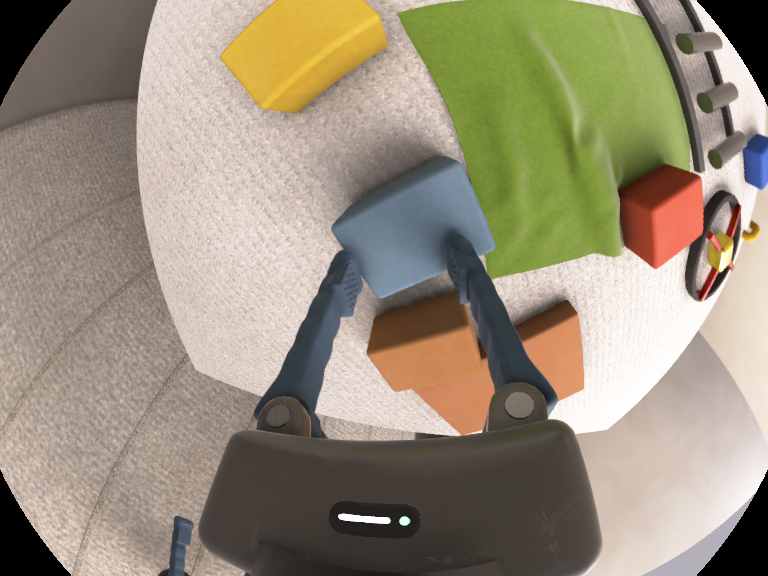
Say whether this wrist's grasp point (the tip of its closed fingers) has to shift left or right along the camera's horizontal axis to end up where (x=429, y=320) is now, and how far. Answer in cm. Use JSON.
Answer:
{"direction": "right", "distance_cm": 2.9}

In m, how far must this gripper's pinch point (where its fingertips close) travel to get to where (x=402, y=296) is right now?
0.10

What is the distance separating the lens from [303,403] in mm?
87

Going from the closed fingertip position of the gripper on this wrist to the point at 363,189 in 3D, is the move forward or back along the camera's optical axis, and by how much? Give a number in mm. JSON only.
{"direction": "forward", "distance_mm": 36}

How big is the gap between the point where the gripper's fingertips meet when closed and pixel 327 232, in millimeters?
98

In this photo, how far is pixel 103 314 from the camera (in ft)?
1.22

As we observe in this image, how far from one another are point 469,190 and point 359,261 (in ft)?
0.30

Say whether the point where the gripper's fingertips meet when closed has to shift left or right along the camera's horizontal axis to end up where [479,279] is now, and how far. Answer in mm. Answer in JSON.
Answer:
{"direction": "right", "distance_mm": 35}

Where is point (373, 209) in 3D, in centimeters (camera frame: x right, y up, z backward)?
(-0.7, 5.1, -16.2)

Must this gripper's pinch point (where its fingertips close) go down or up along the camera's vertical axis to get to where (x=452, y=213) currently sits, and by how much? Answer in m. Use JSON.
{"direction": "up", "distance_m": 0.032}

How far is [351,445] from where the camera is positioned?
5.4 cm

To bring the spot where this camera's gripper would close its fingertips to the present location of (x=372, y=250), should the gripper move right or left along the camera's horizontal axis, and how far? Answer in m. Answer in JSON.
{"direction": "left", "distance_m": 0.021}

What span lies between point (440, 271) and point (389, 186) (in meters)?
0.07

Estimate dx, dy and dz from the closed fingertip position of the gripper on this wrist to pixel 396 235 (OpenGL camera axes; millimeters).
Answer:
(-4, 19, 6)

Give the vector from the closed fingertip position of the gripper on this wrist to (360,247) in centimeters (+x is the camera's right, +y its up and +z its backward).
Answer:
(-2.9, 1.2, -0.2)

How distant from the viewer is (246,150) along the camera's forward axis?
0.645ft

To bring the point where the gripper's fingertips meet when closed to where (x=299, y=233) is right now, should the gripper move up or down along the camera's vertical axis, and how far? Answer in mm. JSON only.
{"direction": "up", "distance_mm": 37}

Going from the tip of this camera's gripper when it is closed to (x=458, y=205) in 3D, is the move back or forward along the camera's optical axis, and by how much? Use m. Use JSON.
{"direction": "back", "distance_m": 0.022}

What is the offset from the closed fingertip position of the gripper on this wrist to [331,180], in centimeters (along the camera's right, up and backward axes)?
(-5.9, 7.8, -3.4)

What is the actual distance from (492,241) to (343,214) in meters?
0.11
